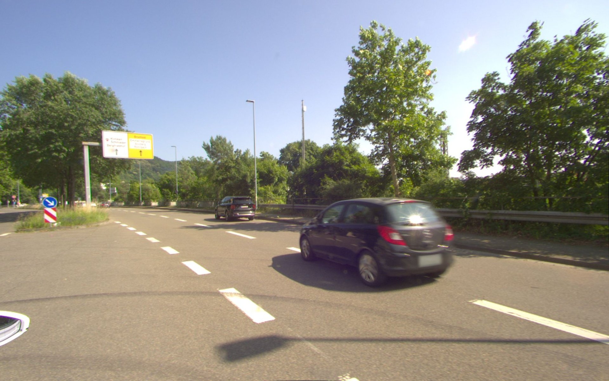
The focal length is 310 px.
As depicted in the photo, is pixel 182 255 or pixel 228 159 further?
pixel 228 159

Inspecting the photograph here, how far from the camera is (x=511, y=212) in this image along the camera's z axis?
10.3 m

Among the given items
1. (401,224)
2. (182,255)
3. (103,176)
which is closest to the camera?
(401,224)

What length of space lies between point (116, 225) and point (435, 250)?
18.7 metres

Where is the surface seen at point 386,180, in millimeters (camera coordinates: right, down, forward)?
(5253, -1005, 20072)

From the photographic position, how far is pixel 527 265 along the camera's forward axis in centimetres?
684

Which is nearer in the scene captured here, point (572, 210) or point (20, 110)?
point (572, 210)

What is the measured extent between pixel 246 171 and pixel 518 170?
84.3ft

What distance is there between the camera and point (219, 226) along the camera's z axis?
685 inches

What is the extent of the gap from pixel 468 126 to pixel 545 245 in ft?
17.1

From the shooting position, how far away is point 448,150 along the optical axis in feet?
78.5

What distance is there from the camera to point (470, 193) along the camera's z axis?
503 inches

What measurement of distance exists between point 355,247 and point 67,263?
6.82 m

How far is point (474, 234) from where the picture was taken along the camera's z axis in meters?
10.7

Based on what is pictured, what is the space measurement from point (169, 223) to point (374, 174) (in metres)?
14.1

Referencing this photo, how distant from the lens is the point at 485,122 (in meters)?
11.6

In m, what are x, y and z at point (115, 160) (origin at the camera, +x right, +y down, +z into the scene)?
(-18.02, -3.30, 29.71)

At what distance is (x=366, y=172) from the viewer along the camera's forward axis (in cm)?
2179

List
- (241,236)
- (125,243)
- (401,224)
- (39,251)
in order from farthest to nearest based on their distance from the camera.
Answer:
(241,236) → (125,243) → (39,251) → (401,224)

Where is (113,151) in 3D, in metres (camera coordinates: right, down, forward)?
(-16.98, -3.78, 27.58)

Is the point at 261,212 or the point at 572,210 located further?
the point at 261,212

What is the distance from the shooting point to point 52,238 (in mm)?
12144

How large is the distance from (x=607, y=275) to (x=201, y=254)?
909cm
